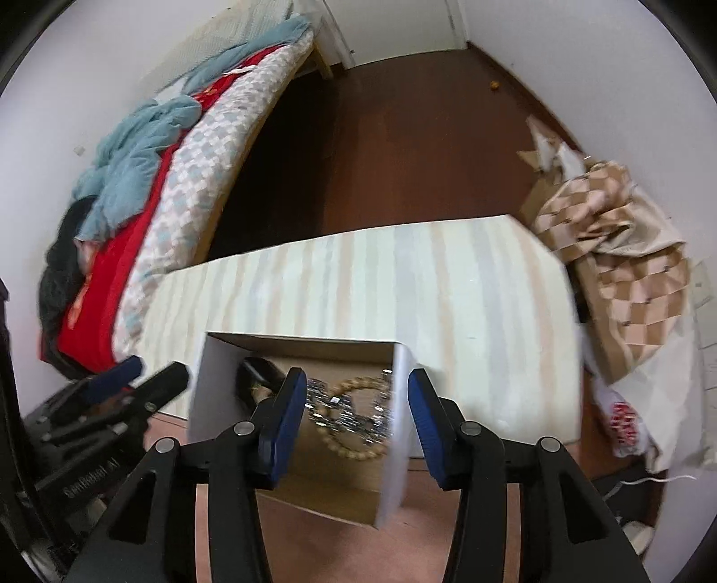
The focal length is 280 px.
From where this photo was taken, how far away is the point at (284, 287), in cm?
Approximately 30.0 centimeters
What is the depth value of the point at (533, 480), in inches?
Approximately 2.2 inches
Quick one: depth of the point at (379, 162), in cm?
Approximately 96.6 centimeters
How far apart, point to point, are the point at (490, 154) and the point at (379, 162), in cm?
Approximately 43.3 centimeters
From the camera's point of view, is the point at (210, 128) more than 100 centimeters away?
No
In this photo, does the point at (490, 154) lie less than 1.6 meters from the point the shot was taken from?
Yes
